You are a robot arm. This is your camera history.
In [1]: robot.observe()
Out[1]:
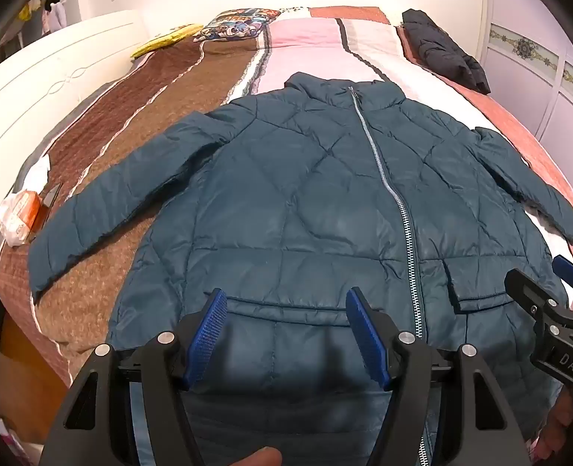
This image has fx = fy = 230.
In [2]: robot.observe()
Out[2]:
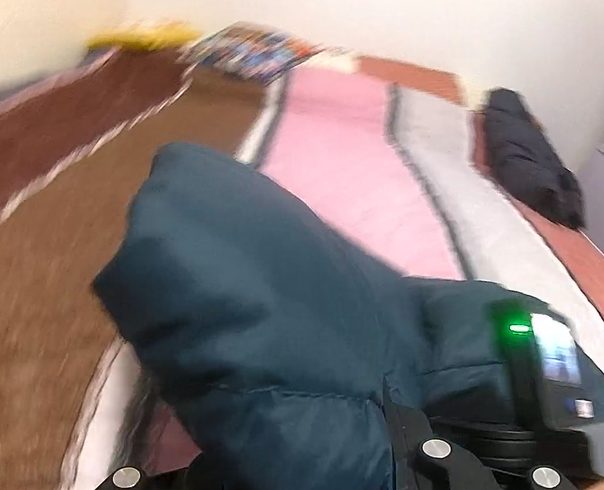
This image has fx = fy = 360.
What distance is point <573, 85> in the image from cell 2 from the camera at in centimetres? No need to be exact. 140 centimetres from the camera.
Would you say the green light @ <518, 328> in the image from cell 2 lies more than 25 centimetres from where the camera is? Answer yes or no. no
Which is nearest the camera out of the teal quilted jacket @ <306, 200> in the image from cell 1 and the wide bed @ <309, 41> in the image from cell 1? The teal quilted jacket.
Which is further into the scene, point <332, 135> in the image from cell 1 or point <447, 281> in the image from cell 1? point <332, 135> in the image from cell 1
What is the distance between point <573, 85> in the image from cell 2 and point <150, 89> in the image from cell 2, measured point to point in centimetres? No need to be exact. I'd say 195 centimetres.
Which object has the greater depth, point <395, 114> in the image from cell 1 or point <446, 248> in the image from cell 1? Point <395, 114> in the image from cell 1 is more distant.
